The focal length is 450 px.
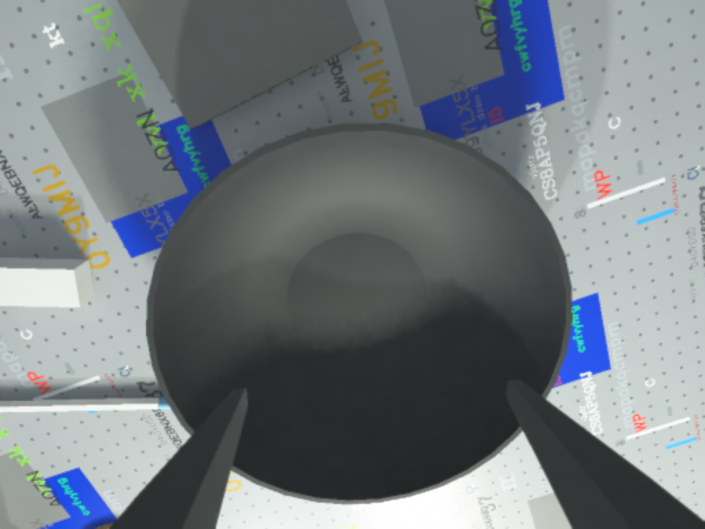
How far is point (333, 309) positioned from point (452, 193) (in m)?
0.090

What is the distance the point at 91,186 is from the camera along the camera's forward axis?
22.2 cm

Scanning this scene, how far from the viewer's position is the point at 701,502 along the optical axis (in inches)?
12.61

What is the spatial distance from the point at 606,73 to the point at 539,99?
34 millimetres

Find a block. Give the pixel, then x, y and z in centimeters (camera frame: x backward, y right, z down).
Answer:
(44, 283), at (-22.1, -15.3, 0.9)

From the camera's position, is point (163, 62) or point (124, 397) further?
point (124, 397)

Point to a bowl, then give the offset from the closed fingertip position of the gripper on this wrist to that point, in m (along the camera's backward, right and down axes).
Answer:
[360,310], offset (-0.109, -0.004, -0.014)

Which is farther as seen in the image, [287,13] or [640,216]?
[640,216]

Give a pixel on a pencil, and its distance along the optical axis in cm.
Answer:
(83, 404), 25.7 cm

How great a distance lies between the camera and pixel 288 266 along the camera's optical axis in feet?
0.778

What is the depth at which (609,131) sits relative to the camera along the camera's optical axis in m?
0.227

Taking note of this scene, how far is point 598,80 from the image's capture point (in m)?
0.219

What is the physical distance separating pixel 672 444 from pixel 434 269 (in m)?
0.216

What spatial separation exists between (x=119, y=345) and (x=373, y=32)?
21.3cm

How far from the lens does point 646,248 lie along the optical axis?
0.822ft

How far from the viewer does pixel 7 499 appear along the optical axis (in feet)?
0.932

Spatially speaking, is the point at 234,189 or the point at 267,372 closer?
the point at 234,189

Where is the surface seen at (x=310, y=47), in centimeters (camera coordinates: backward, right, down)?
(-20.0, -1.9, -9.7)

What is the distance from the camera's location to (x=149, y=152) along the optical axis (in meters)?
0.218

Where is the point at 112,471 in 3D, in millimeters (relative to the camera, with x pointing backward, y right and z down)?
(-281, -152, 131)
